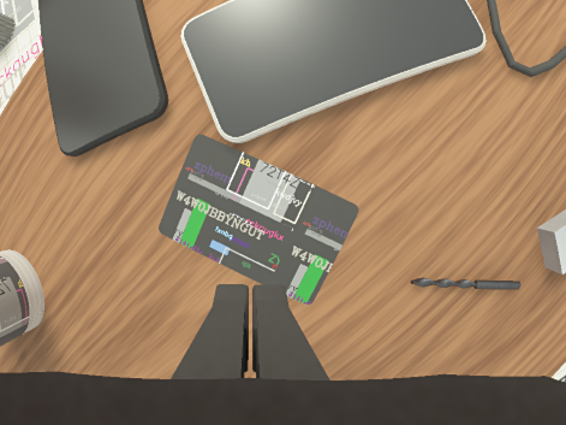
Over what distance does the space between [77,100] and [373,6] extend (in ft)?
0.52

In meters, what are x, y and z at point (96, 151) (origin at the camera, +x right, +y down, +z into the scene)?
(-0.101, -0.034, 0.166)

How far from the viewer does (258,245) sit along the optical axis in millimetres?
164

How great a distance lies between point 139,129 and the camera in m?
0.16

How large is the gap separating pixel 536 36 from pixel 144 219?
241mm

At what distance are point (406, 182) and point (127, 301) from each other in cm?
15.9

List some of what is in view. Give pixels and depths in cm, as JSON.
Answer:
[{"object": "phone", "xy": [317, 52], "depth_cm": 14.6}, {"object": "card", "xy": [256, 218], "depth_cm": 16.2}]

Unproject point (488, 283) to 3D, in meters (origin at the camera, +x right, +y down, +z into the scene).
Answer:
(0.106, 0.036, 0.153)

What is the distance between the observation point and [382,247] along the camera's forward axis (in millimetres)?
160

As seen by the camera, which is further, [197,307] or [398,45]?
[197,307]

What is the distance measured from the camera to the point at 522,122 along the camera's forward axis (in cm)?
14.8

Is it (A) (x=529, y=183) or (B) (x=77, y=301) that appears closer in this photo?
(A) (x=529, y=183)

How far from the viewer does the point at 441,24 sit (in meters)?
0.14

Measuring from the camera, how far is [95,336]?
0.18 m

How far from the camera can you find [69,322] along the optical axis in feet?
0.59

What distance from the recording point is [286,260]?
0.16m

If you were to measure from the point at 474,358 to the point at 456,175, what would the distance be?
10.2 centimetres
